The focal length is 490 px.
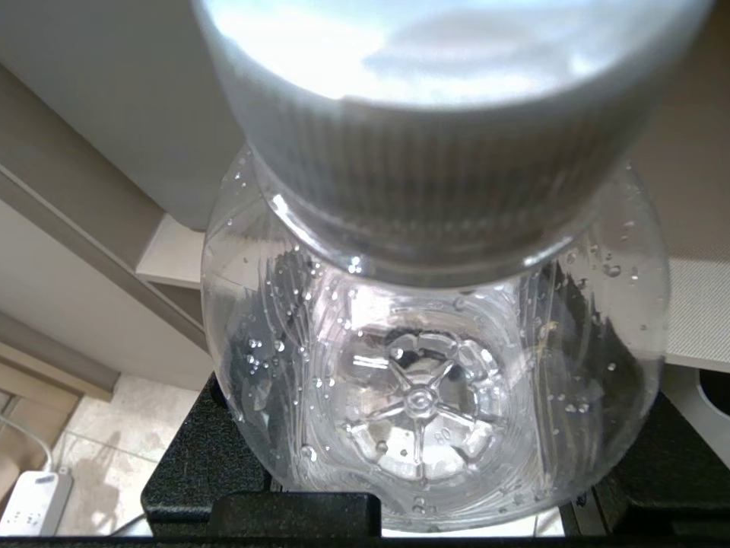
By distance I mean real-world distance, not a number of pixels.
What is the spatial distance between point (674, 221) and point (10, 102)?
43.3cm

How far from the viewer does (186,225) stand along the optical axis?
1.347ft

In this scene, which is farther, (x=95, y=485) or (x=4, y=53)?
(x=95, y=485)

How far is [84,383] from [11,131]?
664 mm

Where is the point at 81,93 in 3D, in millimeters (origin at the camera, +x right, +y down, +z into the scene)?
(-159, -102, 277)

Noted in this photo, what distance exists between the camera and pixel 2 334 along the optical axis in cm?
72.6

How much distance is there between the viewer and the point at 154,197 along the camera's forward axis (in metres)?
0.379

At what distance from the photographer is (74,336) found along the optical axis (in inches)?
27.74

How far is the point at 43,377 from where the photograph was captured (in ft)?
2.813

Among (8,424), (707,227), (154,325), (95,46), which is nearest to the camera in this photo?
(95,46)

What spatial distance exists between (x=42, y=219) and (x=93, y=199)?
0.040 metres

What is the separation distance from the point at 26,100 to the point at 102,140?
60mm

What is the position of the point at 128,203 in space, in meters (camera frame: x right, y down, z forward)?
(-0.195, -0.059, 0.408)

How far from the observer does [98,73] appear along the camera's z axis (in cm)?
25.5

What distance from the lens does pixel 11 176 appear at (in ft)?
1.062

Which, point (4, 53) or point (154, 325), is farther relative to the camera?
point (154, 325)

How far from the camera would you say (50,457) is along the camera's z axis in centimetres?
88.0
